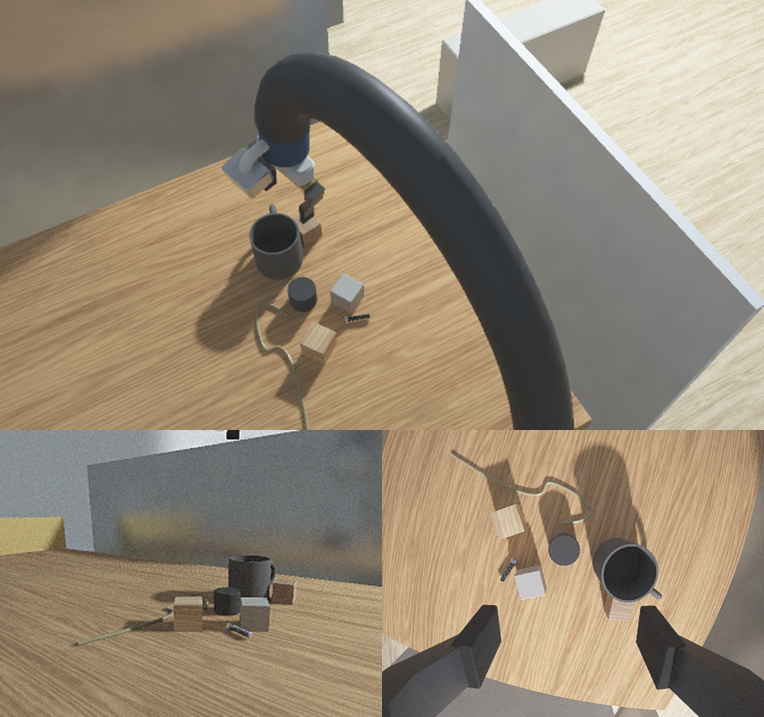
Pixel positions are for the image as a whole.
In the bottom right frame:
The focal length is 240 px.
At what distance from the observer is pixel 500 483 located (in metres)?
0.343

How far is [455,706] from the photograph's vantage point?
0.547m

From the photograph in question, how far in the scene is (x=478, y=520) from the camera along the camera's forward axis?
14.15 inches

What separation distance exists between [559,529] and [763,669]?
545 millimetres

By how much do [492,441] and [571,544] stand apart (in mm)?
207

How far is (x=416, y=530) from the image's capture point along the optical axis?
1.163 feet

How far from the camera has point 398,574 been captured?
0.370 meters

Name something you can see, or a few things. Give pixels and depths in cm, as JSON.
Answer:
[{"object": "cylinder", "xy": [564, 549], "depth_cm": 34.2}, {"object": "bolt", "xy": [509, 568], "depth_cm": 37.2}, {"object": "mug", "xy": [626, 570], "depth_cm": 39.0}, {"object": "block", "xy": [530, 582], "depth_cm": 34.9}]

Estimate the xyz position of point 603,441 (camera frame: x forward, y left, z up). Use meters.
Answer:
(0.342, -0.048, 0.205)

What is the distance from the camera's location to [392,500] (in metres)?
0.337

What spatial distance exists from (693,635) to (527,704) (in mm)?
522

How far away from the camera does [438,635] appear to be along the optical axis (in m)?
0.403

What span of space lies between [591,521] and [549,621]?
0.587 feet

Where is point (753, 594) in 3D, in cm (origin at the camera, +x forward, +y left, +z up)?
(51.7, -47.4, -5.8)

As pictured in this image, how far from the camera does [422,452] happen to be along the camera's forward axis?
1.060 feet
